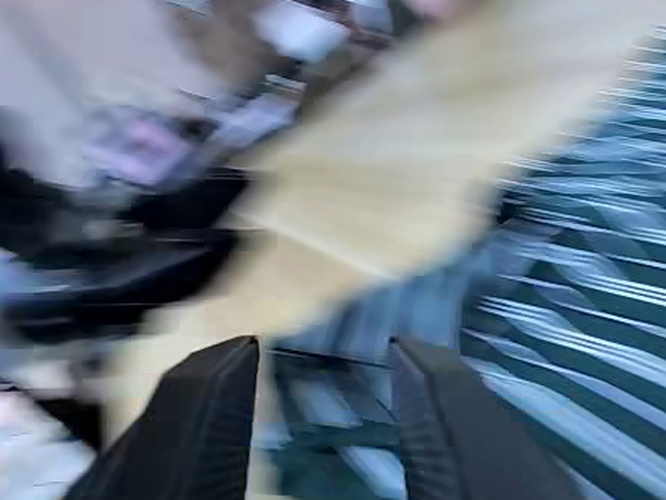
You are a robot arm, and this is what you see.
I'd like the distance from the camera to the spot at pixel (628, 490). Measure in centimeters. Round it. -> About 13 cm
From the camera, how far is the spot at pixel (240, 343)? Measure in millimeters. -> About 92 mm
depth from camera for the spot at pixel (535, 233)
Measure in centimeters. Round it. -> About 25 cm
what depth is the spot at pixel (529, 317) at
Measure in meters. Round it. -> About 0.20 m
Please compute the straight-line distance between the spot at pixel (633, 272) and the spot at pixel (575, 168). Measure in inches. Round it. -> About 4 in
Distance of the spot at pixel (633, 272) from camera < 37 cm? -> Yes
